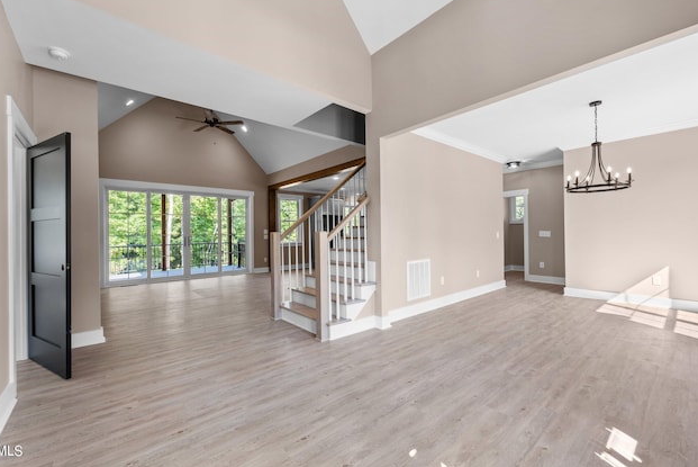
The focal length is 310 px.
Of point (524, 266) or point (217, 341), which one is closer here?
point (217, 341)

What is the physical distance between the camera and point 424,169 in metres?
4.55

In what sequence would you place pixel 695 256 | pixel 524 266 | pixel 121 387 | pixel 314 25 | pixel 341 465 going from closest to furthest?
1. pixel 341 465
2. pixel 121 387
3. pixel 314 25
4. pixel 695 256
5. pixel 524 266

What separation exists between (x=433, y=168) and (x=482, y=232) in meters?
1.84

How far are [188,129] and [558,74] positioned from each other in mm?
8049

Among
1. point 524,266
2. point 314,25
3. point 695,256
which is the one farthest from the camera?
point 524,266

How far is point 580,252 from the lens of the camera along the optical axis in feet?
17.9

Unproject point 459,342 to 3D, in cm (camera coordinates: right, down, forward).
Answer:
(119, 117, 335)

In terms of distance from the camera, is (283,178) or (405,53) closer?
(405,53)

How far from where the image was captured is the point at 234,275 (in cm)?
860

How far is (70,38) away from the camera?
228cm

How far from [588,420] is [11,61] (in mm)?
4658

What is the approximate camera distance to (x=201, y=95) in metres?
3.22

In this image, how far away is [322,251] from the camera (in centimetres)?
342

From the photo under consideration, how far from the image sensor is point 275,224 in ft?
30.7

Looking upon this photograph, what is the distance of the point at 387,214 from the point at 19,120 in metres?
3.49

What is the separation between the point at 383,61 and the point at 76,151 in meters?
3.48

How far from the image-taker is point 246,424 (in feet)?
6.35

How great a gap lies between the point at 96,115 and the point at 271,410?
345cm

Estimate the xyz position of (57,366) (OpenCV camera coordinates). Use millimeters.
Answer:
(-2434, 1107, 2557)

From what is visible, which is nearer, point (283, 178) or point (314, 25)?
point (314, 25)

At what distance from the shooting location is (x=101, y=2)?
203cm

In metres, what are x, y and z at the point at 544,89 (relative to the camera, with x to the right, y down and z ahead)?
(2.08, -1.54, 3.32)
